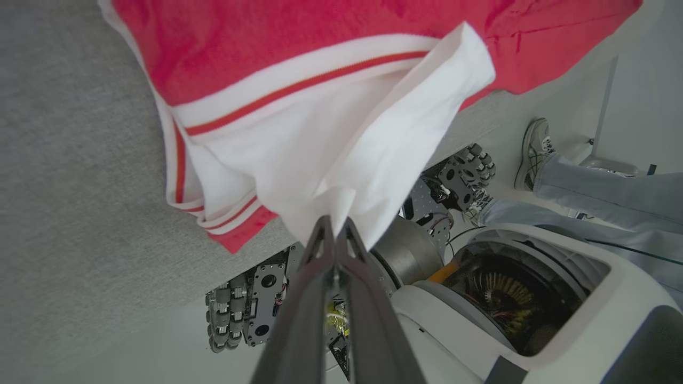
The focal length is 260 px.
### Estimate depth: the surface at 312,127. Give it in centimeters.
13.1 centimeters.

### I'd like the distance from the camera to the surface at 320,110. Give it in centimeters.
13.0 centimeters.

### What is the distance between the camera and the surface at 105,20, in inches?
3.6 inches.

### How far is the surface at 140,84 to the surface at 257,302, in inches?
13.4 inches.

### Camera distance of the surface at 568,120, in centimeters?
116.5 centimeters.

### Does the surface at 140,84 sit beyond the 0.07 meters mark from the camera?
Yes.

